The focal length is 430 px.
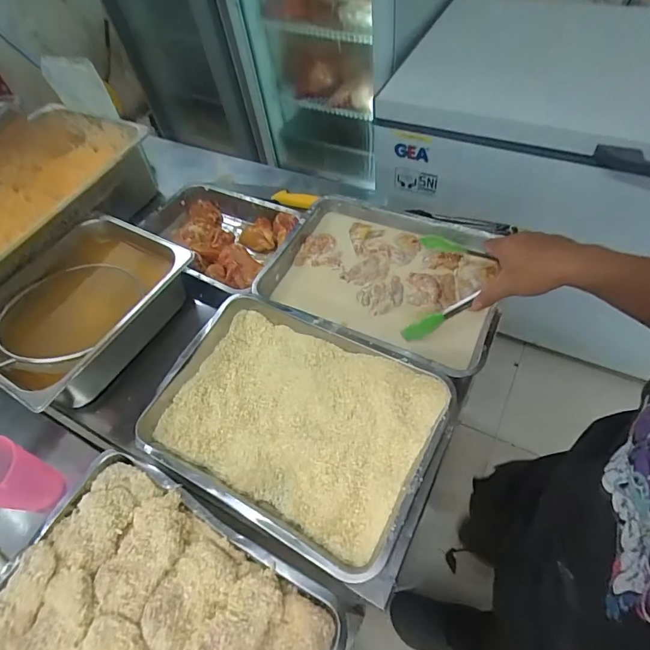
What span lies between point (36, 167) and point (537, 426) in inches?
68.66

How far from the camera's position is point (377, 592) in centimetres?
49.1

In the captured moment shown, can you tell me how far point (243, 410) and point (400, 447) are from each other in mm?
233

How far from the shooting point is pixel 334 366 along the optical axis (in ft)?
2.06

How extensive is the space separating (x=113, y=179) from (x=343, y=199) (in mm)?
434

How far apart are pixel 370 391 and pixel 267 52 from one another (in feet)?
3.54

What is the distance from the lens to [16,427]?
0.67 meters

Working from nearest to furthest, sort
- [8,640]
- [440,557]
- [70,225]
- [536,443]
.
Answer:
[8,640] → [70,225] → [440,557] → [536,443]

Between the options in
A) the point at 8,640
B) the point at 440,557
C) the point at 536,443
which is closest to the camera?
the point at 8,640

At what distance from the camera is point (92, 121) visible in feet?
2.85

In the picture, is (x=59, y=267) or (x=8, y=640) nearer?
(x=8, y=640)

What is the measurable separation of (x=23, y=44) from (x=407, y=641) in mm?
2787

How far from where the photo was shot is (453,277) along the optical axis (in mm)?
725

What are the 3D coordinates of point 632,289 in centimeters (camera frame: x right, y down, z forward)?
(32.6, -3.7, 45.0)

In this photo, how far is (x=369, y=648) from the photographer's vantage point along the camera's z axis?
1.10 m

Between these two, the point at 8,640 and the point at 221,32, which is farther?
the point at 221,32

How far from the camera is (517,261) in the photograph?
521 mm

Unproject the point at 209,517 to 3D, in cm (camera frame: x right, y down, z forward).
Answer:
(-13.9, 23.1, 51.0)

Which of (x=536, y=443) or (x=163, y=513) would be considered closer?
(x=163, y=513)

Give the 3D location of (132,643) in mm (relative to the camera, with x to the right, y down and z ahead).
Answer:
(-195, 322, 430)

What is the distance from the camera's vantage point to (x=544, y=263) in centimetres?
50.1

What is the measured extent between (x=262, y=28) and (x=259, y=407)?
3.410 feet

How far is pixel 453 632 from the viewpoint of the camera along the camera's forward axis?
1.07 metres
